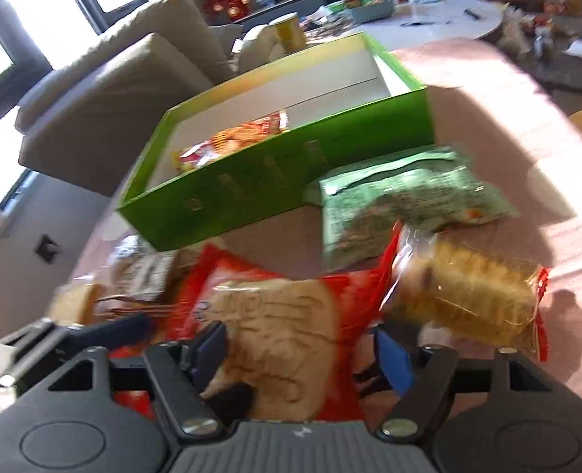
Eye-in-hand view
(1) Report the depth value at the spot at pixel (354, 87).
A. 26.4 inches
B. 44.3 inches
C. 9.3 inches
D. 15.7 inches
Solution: D. 15.7 inches
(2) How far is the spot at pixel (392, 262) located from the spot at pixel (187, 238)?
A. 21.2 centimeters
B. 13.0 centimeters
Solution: A. 21.2 centimeters
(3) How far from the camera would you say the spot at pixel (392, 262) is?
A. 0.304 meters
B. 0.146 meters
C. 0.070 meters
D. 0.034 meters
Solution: B. 0.146 meters
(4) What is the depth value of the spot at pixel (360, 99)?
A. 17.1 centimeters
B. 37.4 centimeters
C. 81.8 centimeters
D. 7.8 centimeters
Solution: B. 37.4 centimeters
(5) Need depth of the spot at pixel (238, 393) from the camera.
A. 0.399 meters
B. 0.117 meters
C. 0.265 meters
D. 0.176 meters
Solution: B. 0.117 meters
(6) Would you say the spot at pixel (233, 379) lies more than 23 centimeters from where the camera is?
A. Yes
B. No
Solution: B. No
